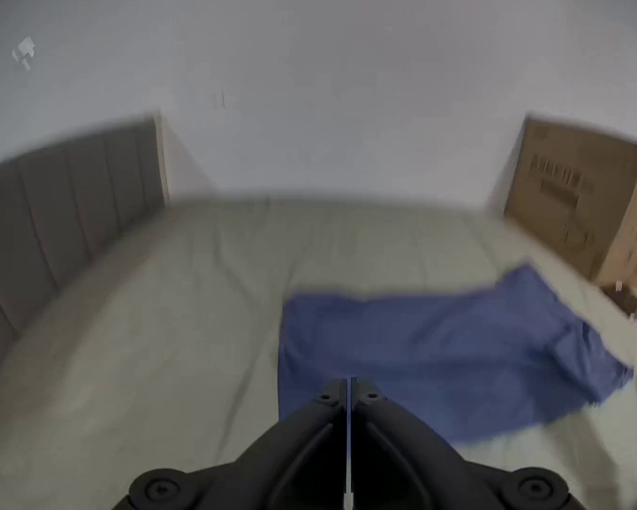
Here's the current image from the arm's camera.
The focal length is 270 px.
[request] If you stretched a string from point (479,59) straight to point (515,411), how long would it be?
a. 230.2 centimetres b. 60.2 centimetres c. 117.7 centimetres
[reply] c
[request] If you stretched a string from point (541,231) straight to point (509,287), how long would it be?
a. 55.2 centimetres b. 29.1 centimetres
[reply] a
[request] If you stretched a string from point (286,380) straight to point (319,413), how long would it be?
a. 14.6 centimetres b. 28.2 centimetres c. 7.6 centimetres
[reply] b
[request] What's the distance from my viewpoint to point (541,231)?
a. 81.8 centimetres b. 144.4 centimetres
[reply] a
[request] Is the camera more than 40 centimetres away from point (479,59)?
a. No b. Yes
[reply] b
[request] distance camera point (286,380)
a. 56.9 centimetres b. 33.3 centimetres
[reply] b
